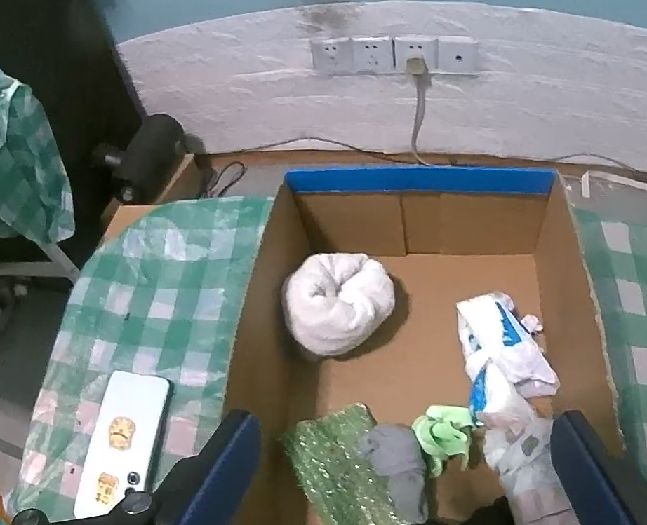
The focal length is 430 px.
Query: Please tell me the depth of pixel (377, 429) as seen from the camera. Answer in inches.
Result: 11.3 inches
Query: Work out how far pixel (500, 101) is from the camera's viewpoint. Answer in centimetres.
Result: 81.0 centimetres
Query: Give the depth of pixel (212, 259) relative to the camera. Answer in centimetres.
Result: 45.8 centimetres
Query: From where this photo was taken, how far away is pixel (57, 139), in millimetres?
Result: 780 millimetres
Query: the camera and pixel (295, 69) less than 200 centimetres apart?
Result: yes
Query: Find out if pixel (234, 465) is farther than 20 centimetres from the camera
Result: no
